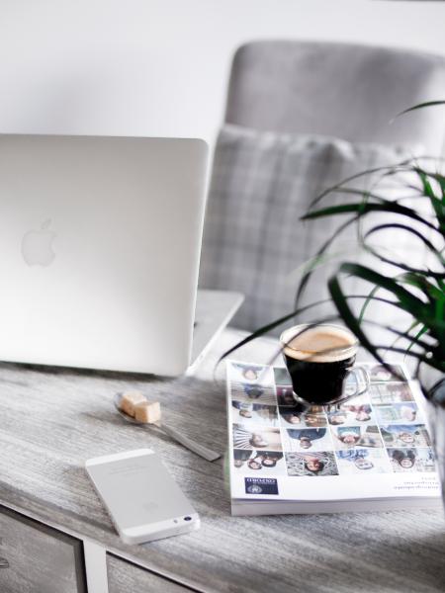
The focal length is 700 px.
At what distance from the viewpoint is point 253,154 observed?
163 cm

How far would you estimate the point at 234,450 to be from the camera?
833 millimetres

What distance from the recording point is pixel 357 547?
705 millimetres

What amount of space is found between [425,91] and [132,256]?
3.00ft

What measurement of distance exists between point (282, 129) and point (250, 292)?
1.35 ft

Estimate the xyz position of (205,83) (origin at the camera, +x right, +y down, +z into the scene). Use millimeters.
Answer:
(-56, -692, 2277)

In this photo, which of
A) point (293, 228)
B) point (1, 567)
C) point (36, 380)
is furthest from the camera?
point (293, 228)

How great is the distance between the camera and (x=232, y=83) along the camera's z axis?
5.70ft

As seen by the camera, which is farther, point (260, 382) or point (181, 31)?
point (181, 31)

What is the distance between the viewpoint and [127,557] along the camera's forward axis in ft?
2.48

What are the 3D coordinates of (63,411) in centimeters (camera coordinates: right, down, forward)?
(-22, 16, 97)

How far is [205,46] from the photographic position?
2.24 meters

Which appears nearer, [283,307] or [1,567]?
[1,567]

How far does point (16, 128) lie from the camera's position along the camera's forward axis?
2.65 m

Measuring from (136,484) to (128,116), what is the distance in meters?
1.87

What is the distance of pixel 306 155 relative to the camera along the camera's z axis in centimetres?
158

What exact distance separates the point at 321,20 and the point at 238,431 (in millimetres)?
1534

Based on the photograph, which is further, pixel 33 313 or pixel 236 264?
pixel 236 264

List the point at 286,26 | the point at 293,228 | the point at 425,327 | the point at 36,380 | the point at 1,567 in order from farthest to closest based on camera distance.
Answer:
the point at 286,26, the point at 293,228, the point at 36,380, the point at 1,567, the point at 425,327

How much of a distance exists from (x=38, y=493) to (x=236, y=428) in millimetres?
250

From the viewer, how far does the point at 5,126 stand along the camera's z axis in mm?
2674

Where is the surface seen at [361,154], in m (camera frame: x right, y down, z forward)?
(0.30, -0.31, 1.54)

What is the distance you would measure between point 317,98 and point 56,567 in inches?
48.4
